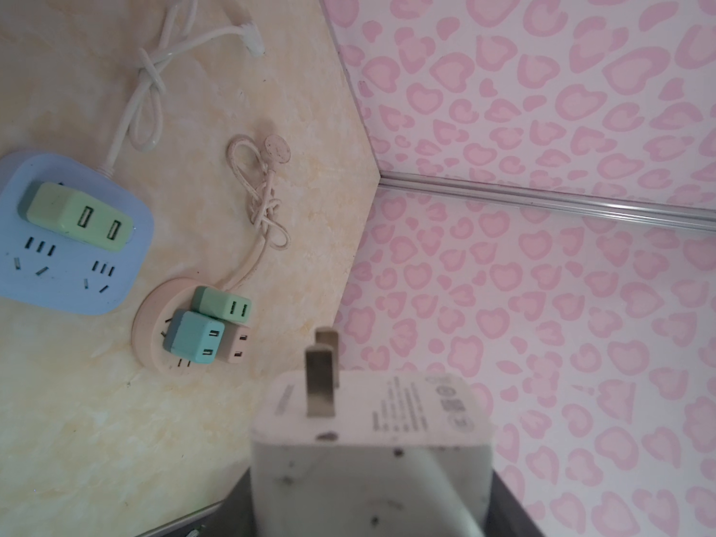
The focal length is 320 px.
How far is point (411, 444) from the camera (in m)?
0.065
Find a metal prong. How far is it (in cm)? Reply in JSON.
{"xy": [320, 355], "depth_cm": 7.2}
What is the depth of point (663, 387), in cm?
62.9
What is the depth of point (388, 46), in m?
0.555
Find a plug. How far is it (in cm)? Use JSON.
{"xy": [67, 211], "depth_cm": 19.2}
